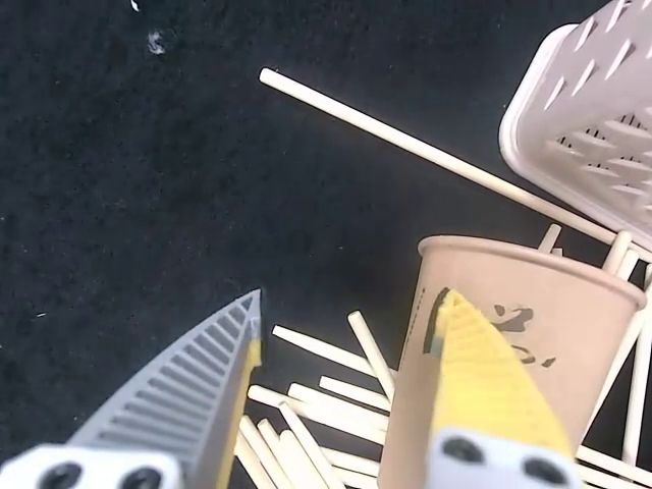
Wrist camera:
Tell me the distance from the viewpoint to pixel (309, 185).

About 7.5 in.

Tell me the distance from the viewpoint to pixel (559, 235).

About 8.0 in.

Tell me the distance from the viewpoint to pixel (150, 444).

About 3.1 in.

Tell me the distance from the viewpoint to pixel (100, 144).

About 7.0 in.

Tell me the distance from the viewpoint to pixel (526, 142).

About 7.3 in.

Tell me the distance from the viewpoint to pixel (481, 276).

About 5.2 in.

